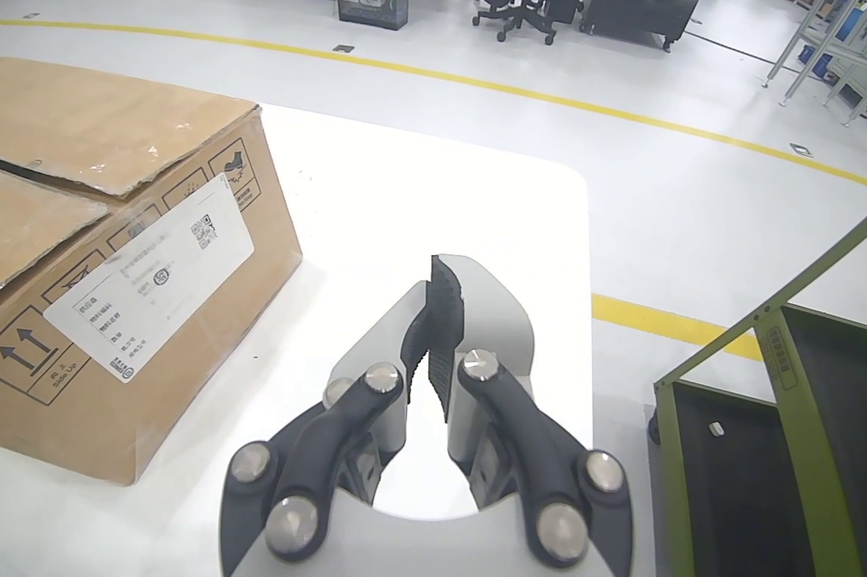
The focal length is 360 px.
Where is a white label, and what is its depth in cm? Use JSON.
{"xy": [141, 295], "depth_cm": 21.0}
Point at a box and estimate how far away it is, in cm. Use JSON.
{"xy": [135, 238], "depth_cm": 19.6}
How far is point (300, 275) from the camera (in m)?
0.369
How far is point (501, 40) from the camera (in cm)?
255.2
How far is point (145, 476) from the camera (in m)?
0.248
